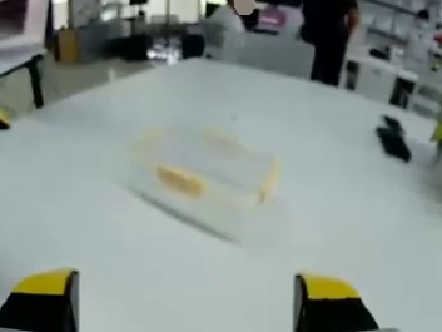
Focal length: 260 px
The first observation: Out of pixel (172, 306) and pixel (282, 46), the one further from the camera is pixel (282, 46).
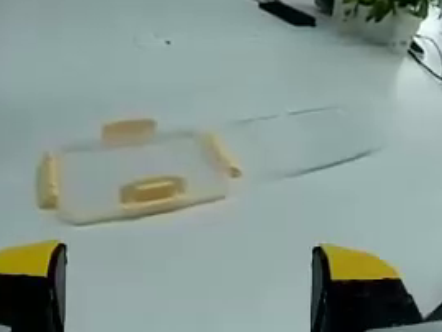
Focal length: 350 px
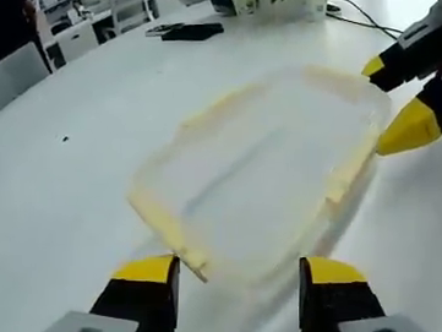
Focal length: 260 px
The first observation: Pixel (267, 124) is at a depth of 603 millimeters.
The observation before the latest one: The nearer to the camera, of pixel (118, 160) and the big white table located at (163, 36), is pixel (118, 160).
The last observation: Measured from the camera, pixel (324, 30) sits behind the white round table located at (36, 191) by 185 millimeters.
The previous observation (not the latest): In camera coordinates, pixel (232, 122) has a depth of 447 millimeters.
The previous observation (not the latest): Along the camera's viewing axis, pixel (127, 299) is 248 millimeters out.
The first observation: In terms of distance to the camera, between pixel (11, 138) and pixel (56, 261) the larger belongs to pixel (11, 138).
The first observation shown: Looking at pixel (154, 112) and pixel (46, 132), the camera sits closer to pixel (46, 132).
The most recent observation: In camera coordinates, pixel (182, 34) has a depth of 583 millimeters.
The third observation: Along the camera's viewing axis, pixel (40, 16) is 1971 millimeters out.
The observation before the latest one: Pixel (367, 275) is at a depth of 95 millimeters.
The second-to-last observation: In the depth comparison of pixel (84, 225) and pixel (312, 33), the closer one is pixel (84, 225).
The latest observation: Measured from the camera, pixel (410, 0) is 651 millimeters away.
